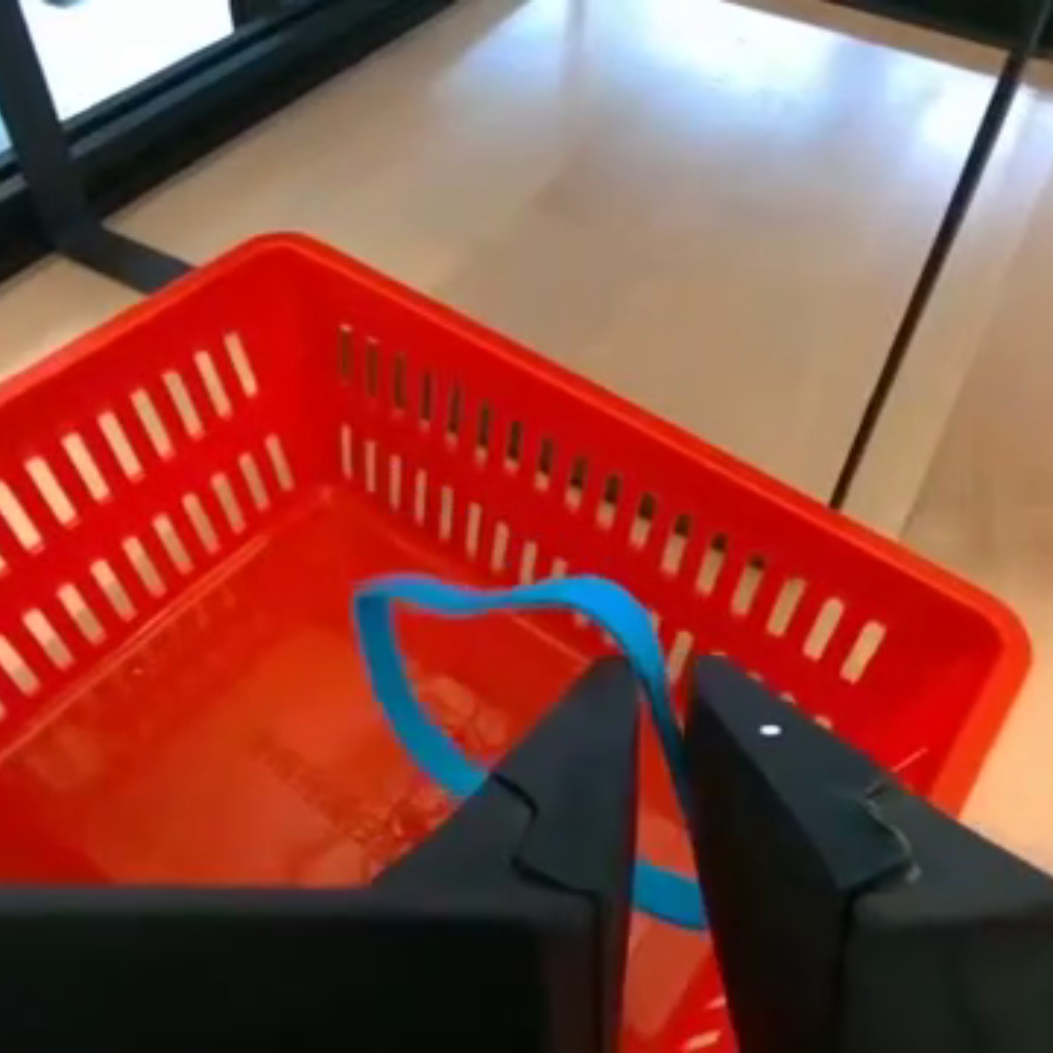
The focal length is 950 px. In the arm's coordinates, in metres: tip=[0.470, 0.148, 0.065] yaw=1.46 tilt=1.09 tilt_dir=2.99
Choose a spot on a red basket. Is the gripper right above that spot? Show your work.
Red basket: pixel (21, 633)
Where the gripper would land: (599, 917)
Error right in the picture ≈ -0.102 m
Error up in the picture ≈ 0.038 m
Picture right, in the arm's axes = (cos(yaw), sin(yaw)) = (cos(1.46), sin(1.46)) = (0.111, 0.994)
Picture up, in the arm's axes = (-sin(yaw), cos(yaw)) = (-0.994, 0.111)
Move = error right × picture right + error up × picture up = -0.102 × (0.111, 0.994) + 0.038 × (-0.994, 0.111) = (-0.049, -0.097) m
New position = tip + move = (0.470, 0.148) + (-0.049, -0.097) = (0.421, 0.051) m
Length of the move = √((-0.049)² + (-0.097)²) = 0.109 m
Lined up (within 0.02 m)? 0.109 ≥ 0.02, so no
